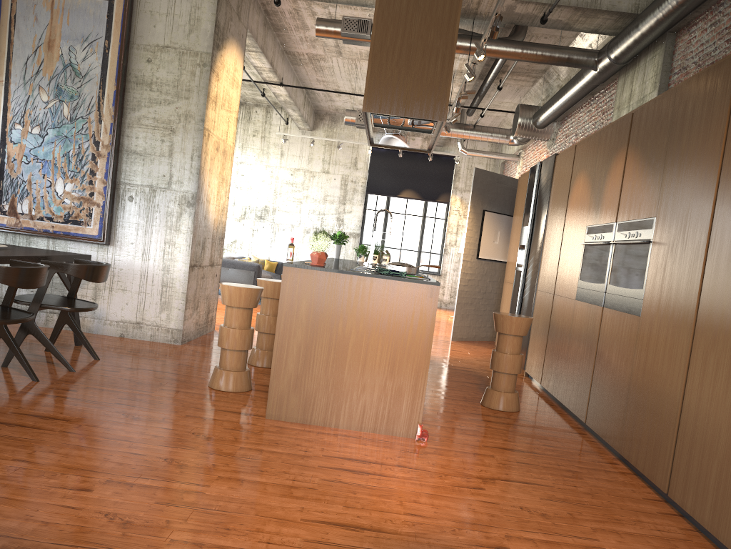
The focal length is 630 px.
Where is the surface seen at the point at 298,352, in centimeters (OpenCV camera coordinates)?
(-53, 46, 504)

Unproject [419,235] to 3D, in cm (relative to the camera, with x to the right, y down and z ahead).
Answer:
(160, -176, 1876)

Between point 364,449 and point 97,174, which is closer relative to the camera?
point 364,449

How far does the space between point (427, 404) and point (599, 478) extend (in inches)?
77.9

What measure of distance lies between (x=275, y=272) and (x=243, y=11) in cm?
841

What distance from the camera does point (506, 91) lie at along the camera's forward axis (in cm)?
1391

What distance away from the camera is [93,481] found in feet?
11.4

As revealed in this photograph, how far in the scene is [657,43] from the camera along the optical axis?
753cm

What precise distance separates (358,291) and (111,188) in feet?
13.4

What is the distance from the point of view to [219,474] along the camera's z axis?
3.80 metres

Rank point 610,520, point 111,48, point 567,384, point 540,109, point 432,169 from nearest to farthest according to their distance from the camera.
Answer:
point 610,520 → point 567,384 → point 111,48 → point 540,109 → point 432,169

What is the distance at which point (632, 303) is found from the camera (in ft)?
17.2

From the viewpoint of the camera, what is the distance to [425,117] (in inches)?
194

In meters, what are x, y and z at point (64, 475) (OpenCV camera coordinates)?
(-1.67, 1.00, 3.51)

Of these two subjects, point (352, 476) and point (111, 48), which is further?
point (111, 48)

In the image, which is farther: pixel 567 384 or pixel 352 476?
pixel 567 384

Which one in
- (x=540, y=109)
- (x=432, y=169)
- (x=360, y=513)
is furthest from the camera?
(x=432, y=169)

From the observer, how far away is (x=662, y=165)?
4.99 metres

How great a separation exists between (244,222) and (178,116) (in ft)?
37.2

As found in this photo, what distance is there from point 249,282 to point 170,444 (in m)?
9.77

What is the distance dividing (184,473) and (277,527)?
835 millimetres

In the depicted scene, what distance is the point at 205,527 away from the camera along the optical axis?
310 centimetres

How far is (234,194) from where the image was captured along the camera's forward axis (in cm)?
1876
